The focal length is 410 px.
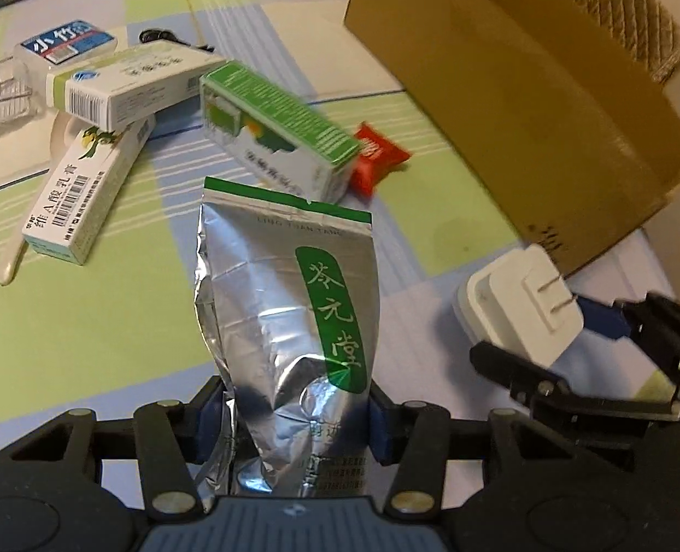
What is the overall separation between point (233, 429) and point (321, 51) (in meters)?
0.36

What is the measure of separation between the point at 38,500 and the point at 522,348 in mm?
188

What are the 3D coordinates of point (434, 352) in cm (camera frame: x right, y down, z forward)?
(6.0, 4.8, 25.0)

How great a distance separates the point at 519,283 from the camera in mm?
189

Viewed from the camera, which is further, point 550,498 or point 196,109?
point 196,109

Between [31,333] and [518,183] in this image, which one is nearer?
[31,333]

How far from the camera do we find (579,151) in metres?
0.23

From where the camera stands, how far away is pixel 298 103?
0.24 metres

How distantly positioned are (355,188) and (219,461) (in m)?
0.21

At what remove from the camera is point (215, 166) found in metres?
0.27

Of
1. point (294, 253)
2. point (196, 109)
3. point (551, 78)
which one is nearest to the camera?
point (294, 253)

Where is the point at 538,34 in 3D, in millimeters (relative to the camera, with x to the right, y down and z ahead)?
(248, -290, 389)

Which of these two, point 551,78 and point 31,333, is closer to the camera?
point 31,333

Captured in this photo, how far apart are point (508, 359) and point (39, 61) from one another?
35.9 cm

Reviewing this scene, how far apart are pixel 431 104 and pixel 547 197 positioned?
13.4cm

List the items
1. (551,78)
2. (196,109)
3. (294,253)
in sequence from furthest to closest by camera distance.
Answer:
(196,109)
(551,78)
(294,253)

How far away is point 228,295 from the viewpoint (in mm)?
134

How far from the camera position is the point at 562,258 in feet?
0.91

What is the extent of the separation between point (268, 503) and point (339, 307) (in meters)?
0.09

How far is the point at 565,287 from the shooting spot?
0.20 m

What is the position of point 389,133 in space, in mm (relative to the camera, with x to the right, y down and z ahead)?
(43, -119, 326)

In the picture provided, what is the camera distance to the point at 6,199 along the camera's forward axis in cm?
21.5

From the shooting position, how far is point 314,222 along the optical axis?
16.2cm
